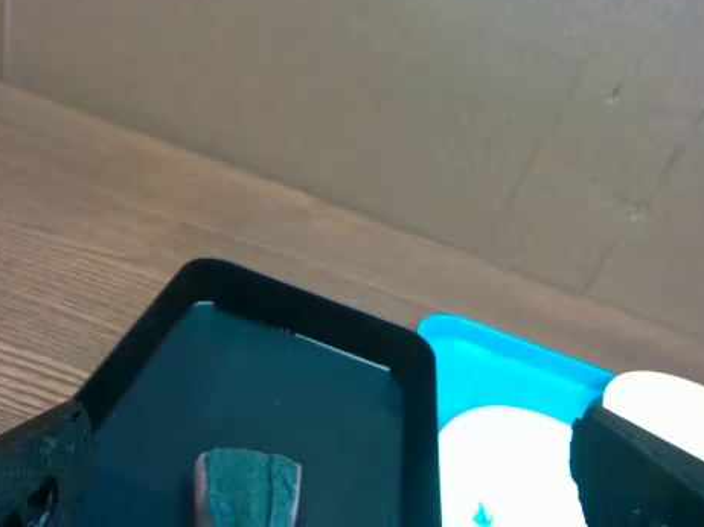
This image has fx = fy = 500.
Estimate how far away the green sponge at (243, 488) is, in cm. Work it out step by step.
True size: about 4.9 cm
Edge pixels: (195, 488), (299, 488)
Size in pixels = 299 - 195 = 104 px
Distance = focal length * true size / size in pixels = 500 * 4.9 / 104 = 23.6 cm
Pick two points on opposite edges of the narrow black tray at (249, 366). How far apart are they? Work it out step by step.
True size: about 21.1 cm
Edge pixels: (80, 391), (435, 394)
Size in pixels = sqrt((435 - 80)^2 + (394 - 391)^2) = 355 px
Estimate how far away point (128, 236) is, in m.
0.421
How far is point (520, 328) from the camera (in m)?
0.512
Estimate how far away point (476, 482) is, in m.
0.311
